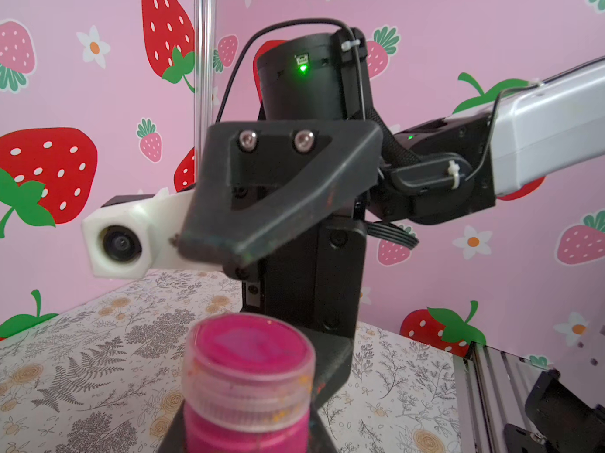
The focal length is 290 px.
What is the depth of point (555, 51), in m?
0.454
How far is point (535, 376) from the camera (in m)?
0.541
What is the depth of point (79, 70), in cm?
55.0
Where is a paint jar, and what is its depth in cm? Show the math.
Position in the image: (224, 444)
Edge pixels: (185, 400), (310, 400)
Size in pixels = 310 − 185 = 125 px
Real size ≈ 3.0 cm
Distance from the camera = focal length × real size ÷ size in pixels = 290 × 3.0 ÷ 125 = 7.0 cm
